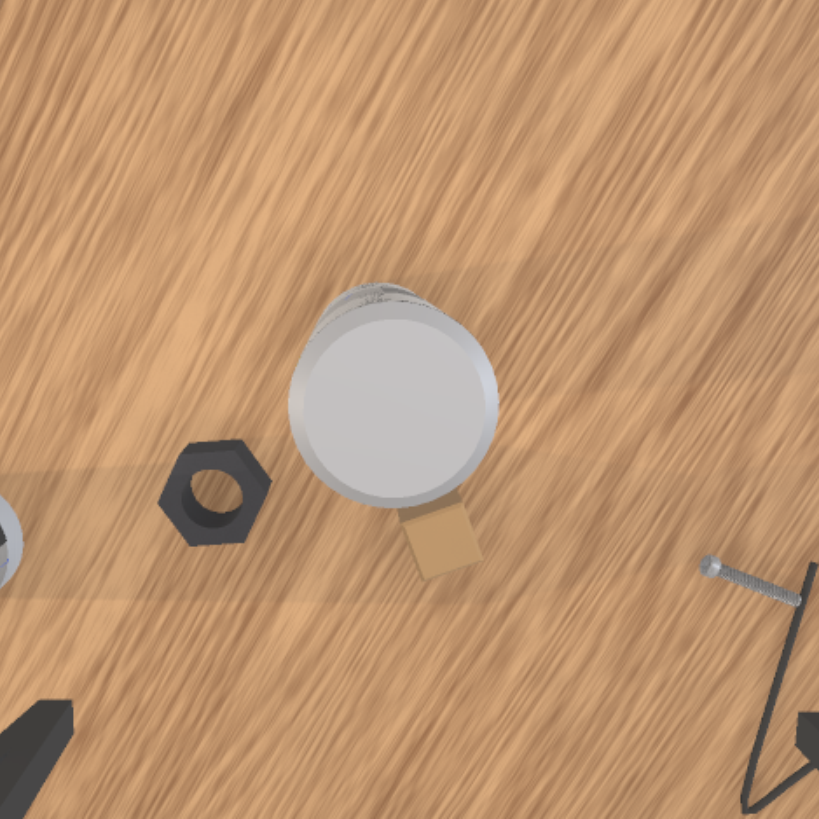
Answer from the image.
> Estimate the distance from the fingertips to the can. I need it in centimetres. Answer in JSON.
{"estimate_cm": 11.1}
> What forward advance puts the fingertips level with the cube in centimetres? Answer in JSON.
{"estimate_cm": 21.9}
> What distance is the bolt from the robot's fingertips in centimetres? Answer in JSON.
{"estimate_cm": 29.5}
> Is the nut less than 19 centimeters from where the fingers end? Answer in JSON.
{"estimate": false}
